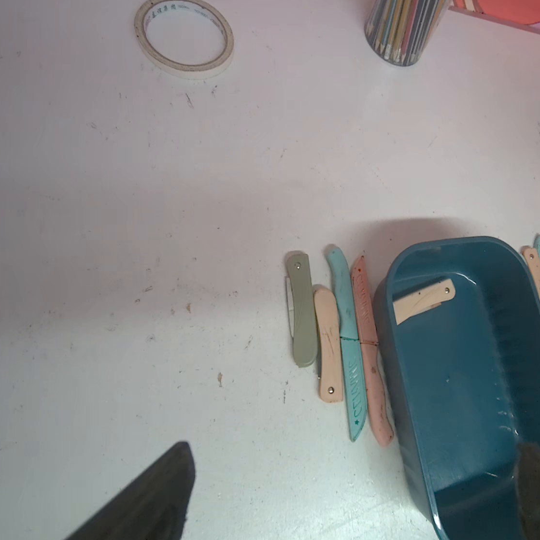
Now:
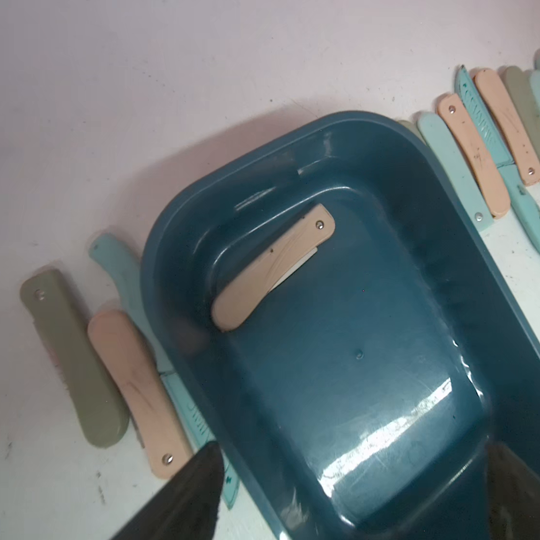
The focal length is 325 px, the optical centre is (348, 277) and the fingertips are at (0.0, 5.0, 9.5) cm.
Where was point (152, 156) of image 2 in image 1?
[366, 217]
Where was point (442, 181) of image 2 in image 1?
[535, 295]
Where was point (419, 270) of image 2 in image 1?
[496, 342]
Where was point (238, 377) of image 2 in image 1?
[396, 358]
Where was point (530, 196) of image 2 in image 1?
out of view
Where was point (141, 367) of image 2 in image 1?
[335, 328]
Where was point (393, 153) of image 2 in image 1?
[507, 268]
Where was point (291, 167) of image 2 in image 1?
[436, 253]
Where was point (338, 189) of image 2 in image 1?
[459, 275]
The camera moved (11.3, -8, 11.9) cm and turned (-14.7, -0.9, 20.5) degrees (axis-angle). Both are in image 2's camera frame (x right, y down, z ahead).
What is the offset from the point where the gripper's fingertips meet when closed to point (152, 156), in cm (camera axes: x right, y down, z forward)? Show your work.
Match in image 1: (366, 217)
Lens distortion: small
With the camera's turn undone = (366, 217) rotated by (14.7, 0.9, -20.5) degrees = (333, 122)
Disparity in x = 333 − 152 = 181 px
Pixels from centre = 333 − 348 = -15 px
Depth = (focal length × move right − pixels from centre × move ahead) ÷ disparity = (325 × 11.3 − (-15) × 11.9) ÷ 181 = (3672.5 − (-178.5)) ÷ 181 = 3851 ÷ 181 = 21.3 cm
Right of the camera ≈ -12.9 cm
Down from the camera ≈ -7.5 cm
From the fingertips = (right, down, depth) − fingertips = (-12.9, -7.5, 21.3) − (0.0, 5.0, 9.5) = (-12.9, -12.5, 11.8) cm
Is that point where the fingertips would close? no
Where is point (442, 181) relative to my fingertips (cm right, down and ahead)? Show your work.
Match in image 1: (535, 295)
Lens distortion: small
With the camera's turn undone = (535, 295) rotated by (14.7, 0.9, -20.5) degrees = (529, 140)
Disparity in x = 529 − 442 = 87 px
Pixels from centre = 529 − 348 = 181 px
Depth = (focal length × move right − pixels from centre × move ahead) ÷ disparity = (325 × 11.3 − 181 × 11.9) ÷ 87 = (3672.5 − 2153.9) ÷ 87 = 1518.6 ÷ 87 = 17.5 cm
Right of the camera ≈ 5.0 cm
Down from the camera ≈ -4.8 cm
From the fingertips = (right, down, depth) − fingertips = (5.0, -4.8, 17.5) − (0.0, 5.0, 9.5) = (5.0, -9.8, 8.0) cm
Is that point where the fingertips would close? no
